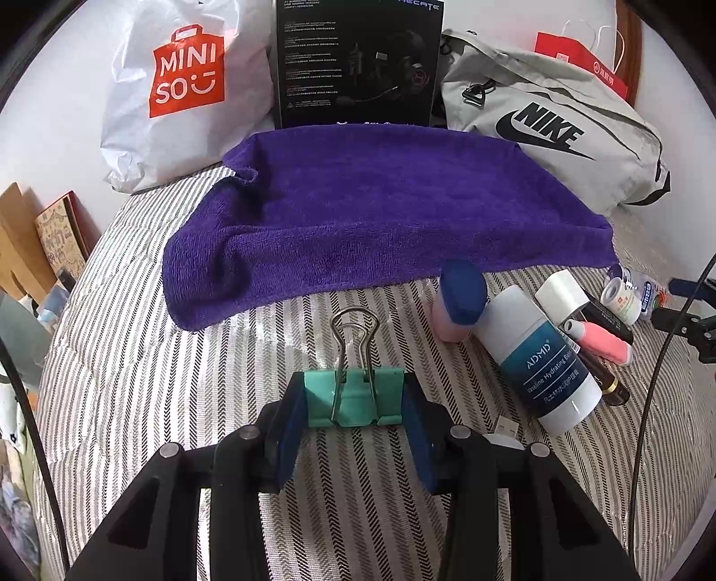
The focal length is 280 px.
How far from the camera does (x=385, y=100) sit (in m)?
0.285

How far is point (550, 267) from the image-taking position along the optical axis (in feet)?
0.592

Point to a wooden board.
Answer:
[17,241]

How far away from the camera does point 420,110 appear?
11.85 inches

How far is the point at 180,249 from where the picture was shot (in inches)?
4.60

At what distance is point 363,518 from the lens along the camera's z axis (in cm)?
8.8

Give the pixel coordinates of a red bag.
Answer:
(581, 62)

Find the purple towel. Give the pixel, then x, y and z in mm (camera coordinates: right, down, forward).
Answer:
[381, 209], at (21, -78, 202)

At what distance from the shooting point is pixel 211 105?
0.647ft

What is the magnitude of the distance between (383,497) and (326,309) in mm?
101

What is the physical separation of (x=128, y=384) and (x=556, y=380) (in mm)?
224

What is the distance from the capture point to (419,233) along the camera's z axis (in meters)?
0.141

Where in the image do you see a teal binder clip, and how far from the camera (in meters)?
(354, 395), 0.110 meters

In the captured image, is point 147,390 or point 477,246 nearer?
point 147,390

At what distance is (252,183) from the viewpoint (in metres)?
0.173

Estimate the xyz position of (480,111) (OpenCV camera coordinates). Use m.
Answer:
(0.176, -0.276, 0.276)

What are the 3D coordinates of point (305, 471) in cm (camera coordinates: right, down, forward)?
(-2.0, 6.8, 10.1)

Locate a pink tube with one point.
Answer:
(600,342)

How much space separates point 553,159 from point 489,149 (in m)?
0.094

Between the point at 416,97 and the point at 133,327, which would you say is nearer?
the point at 133,327

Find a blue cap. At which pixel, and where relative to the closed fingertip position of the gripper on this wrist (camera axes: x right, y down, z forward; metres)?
[458, 299], offset (0.047, -0.040, -0.013)

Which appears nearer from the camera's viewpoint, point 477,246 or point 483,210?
point 477,246

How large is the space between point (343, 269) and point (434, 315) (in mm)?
55
